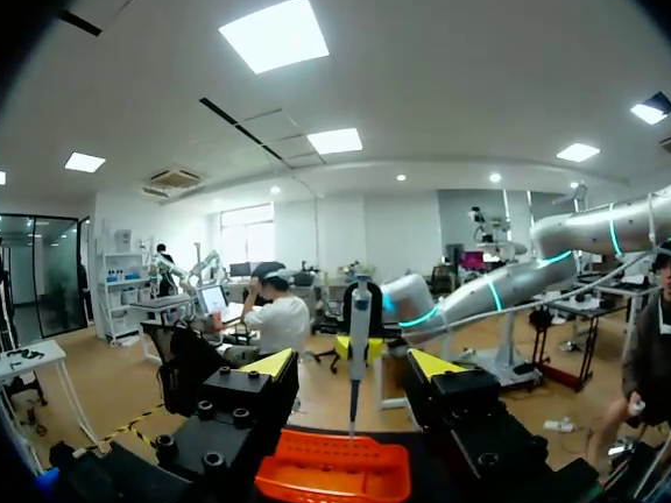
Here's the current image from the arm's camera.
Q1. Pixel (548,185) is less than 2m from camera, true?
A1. no

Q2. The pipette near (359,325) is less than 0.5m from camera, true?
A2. yes

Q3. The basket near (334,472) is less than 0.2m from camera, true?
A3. no

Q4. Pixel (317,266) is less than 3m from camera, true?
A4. no

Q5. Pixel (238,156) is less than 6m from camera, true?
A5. yes

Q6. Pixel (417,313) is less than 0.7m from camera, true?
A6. yes

